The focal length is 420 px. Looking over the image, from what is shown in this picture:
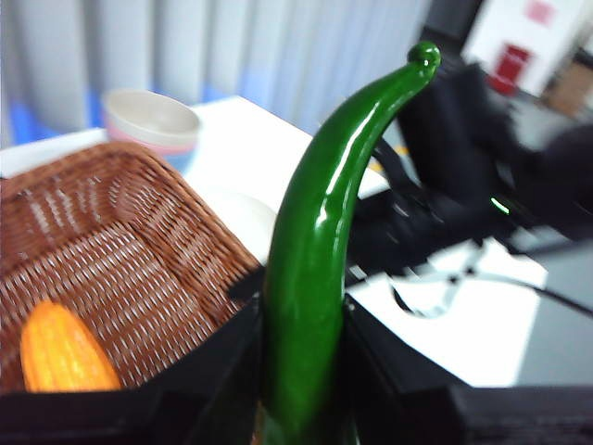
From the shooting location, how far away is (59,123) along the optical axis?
27.46 inches

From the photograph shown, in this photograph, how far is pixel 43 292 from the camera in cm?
33.1

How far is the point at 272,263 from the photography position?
0.361 feet

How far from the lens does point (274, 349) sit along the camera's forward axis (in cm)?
10.5

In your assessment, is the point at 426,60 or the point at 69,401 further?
the point at 426,60

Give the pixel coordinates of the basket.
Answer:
(112,250)

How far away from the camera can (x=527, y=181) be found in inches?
9.25

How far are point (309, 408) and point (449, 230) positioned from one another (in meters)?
0.178

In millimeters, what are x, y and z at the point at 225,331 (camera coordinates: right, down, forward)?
(-19, 27, 104)

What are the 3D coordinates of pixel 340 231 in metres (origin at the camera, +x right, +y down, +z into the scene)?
(0.010, 0.002, 0.109)

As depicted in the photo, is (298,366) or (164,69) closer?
(298,366)

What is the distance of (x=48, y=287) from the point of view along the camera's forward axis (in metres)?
0.336

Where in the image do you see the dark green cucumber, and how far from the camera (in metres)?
(319,240), 0.106 metres

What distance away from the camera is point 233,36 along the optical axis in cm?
89.3

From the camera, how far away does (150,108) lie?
27.04 inches

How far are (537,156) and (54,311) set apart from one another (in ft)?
1.021

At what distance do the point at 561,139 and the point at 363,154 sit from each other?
167mm

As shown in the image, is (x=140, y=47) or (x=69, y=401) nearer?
(x=69, y=401)
